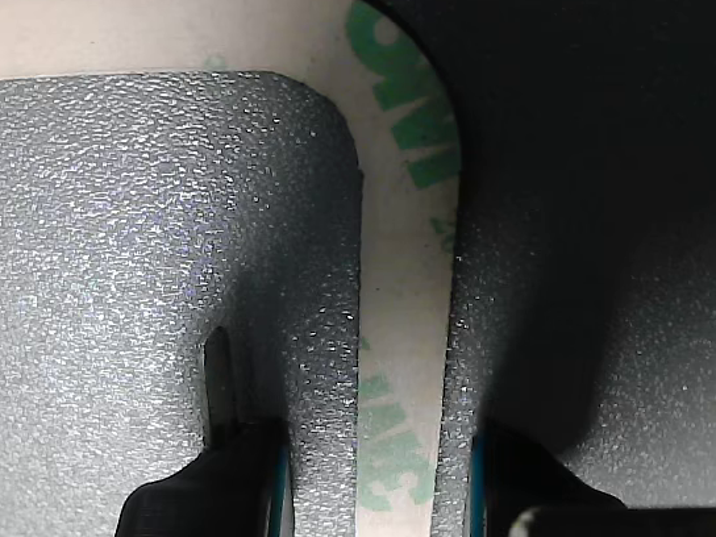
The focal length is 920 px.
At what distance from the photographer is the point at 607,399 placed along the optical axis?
0.117 metres

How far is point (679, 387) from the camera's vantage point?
11.6 cm

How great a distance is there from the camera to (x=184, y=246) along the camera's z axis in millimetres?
107

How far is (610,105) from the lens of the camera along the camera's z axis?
97 millimetres

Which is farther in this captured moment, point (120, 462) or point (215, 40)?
point (120, 462)

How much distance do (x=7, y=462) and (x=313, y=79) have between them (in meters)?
0.077

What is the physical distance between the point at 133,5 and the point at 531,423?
0.074 m

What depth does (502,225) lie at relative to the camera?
0.105 meters

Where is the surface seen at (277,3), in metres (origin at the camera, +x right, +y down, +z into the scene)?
(-0.009, -0.028, 0.092)

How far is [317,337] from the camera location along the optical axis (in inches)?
4.47

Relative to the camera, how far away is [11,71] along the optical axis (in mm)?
96

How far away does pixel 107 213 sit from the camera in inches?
4.16

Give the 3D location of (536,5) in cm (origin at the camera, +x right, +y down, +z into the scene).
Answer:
(1.9, -2.8, 9.2)

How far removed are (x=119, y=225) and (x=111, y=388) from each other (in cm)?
2.5

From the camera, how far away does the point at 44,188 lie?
0.104m

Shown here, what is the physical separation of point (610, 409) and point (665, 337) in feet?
0.043

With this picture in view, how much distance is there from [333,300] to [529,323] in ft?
0.080

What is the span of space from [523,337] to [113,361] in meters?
0.053

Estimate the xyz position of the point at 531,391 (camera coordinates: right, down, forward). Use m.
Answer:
(0.023, 0.016, 0.117)
